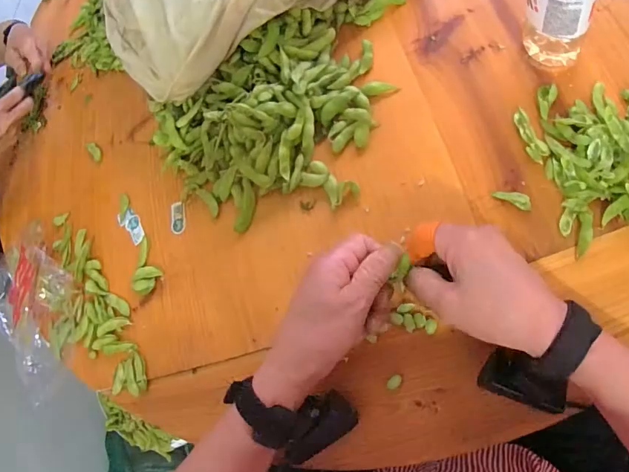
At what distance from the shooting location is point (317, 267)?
328 mm

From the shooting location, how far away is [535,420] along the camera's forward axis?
1.055ft

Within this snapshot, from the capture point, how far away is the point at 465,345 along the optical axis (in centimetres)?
35.5

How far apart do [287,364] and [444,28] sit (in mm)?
360

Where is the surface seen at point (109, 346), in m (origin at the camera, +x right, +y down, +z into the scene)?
(-0.223, 0.115, 0.444)

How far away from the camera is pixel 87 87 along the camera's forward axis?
0.567m

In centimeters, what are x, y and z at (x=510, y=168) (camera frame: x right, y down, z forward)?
(17.1, -6.0, 37.3)

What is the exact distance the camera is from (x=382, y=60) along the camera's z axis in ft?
1.448

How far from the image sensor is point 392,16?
0.452 meters

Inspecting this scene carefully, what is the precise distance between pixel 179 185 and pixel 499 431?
38.6 centimetres

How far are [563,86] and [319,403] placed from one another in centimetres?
36.2

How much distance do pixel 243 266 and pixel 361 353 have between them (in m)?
0.135

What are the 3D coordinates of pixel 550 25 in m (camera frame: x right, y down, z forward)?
(0.198, -0.185, 0.327)

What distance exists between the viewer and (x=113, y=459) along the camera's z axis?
1061mm

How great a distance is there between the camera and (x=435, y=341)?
36.0 cm

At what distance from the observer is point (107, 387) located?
1.447 ft
